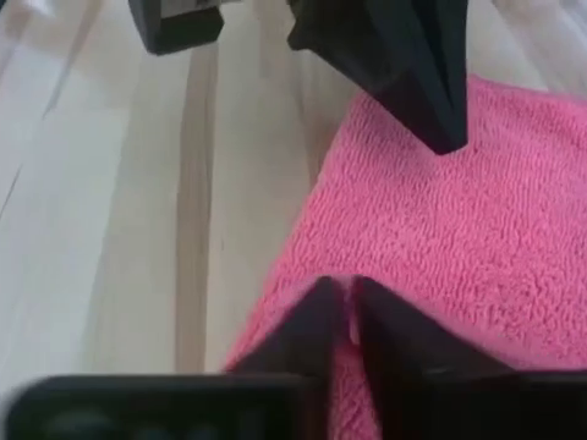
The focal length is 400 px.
**Question:** What's the camera's distance to the surface at column 358, row 65? Use millimetres.
**Answer:** 155

**Question:** Which of the surface at column 579, row 133 and the surface at column 428, row 110 is the camera farther from?
**Answer:** surface at column 579, row 133

**Question:** Between the surface at column 486, row 235 and the surface at column 473, row 56, which is at greater depth?
**Answer:** surface at column 473, row 56

**Question:** Next, the distance between the surface at column 428, row 110 and the surface at column 579, row 133. Use millimetres.
**Answer:** 86

**Question:** please estimate depth for the surface at column 212, row 59
Use millimetres.
**Answer:** 220

**Question:** What distance separates the surface at column 230, row 42 from the camera? Use millimetres.
**Answer:** 229

**Question:** Give me the direct distance from the surface at column 358, row 65 to the surface at column 473, row 56. Use millimetres.
**Answer:** 103

